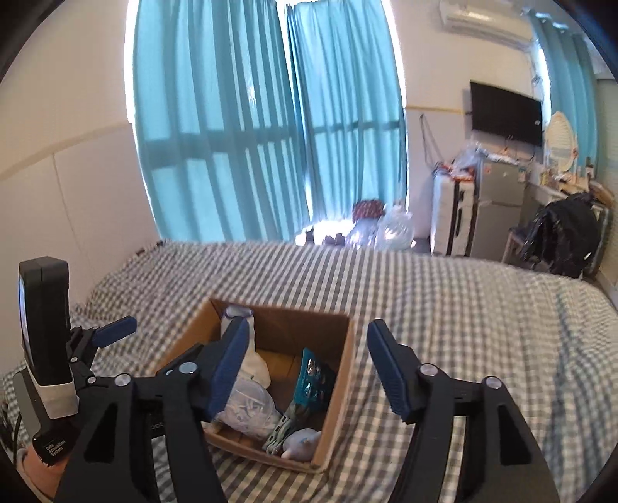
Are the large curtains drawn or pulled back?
Drawn
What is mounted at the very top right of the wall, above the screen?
An air conditioner
Could you estimate how far the point at column 251, row 364 is from the camera? Use mm. Digits only.
293
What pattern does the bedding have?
It has a small grey and white checked pattern.
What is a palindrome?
It is a word or phrase that reads the same forwards and backwards.
Identify the one closer to the camera: the spot at column 307, row 184 or the point at column 340, row 383.
point at column 340, row 383
